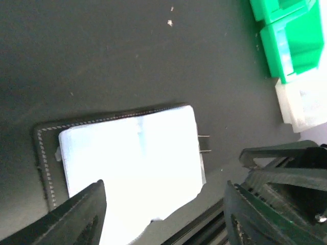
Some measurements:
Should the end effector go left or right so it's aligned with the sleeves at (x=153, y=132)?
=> Easy: left.
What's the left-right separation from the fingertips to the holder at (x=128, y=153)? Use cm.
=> That's 3.1 centimeters left.
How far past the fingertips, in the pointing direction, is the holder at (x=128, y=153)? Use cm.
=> 6.4 centimeters from the fingertips.
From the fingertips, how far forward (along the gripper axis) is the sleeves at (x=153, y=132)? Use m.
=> 0.087 meters or so.
